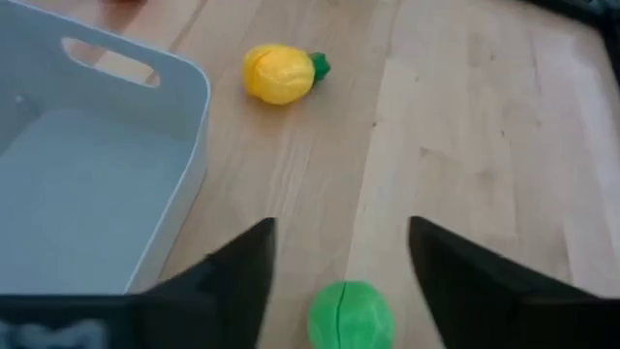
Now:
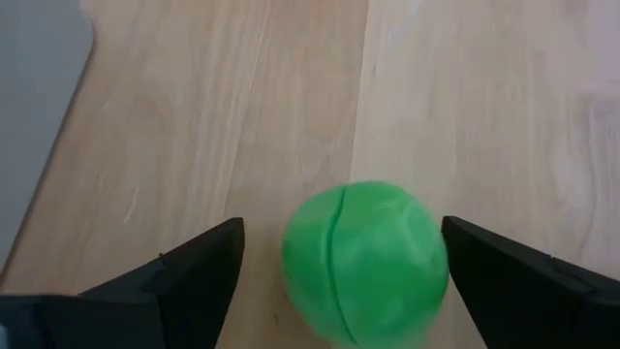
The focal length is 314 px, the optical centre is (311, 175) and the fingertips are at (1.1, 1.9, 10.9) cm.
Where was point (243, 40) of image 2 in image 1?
[290, 180]
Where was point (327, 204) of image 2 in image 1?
[336, 292]
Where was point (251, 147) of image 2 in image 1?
[289, 248]
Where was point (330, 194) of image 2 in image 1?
[337, 287]
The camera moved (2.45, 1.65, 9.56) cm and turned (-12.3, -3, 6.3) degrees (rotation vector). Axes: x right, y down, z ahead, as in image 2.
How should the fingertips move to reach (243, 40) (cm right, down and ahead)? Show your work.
Match in image 1: (290, 180)
Lens distortion: small
Corrected for the turn = (290, 180) rotated by (12.3, 3, -6.3) degrees = (303, 113)
Disparity in y = 113 − 40 = 73 px
Pixels from centre = 113 − 175 = -62 px
Depth = (focal length × move down − pixels from centre × move ahead) ÷ disparity = (314 × 1.65 − (-62) × 9.56) ÷ 73 = (518.1 − (-592.72)) ÷ 73 = 1110.82 ÷ 73 = 15.2 cm
Right of the camera = (x − centre x) × depth ÷ focal length = (243 − 311) × 15.2 ÷ 314 = -3.3 cm
Down from the camera = (y − centre y) × depth ÷ focal length = (40 − 175) × 15.2 ÷ 314 = -6.5 cm
From the fingertips = (right, down, depth) − fingertips = (-3.3, -6.5, 15.2) − (1.1, 1.9, 10.9) = (-4.4, -8.4, 4.3) cm
Between the fingers? no
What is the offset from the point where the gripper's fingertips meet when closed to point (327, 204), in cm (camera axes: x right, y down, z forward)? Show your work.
Match in image 1: (336, 292)
Lens distortion: small
Corrected for the turn = (336, 292) rotated by (12.3, 3, -6.3) degrees = (359, 216)
Disparity in x = 359 − 327 = 32 px
Pixels from centre = 359 − 311 = 48 px
Depth = (focal length × move right − pixels from centre × move ahead) ÷ disparity = (314 × 2.45 − 48 × 9.56) ÷ 32 = (769.3 − 458.88) ÷ 32 = 310.42 ÷ 32 = 9.7 cm
Right of the camera = (x − centre x) × depth ÷ focal length = (327 − 311) × 9.7 ÷ 314 = 0.5 cm
Down from the camera = (y − centre y) × depth ÷ focal length = (204 − 175) × 9.7 ÷ 314 = 0.9 cm
From the fingertips = (right, down, depth) − fingertips = (0.5, 0.9, 9.7) − (1.1, 1.9, 10.9) = (-0.6, -1.0, -1.2) cm
Between the fingers? maybe
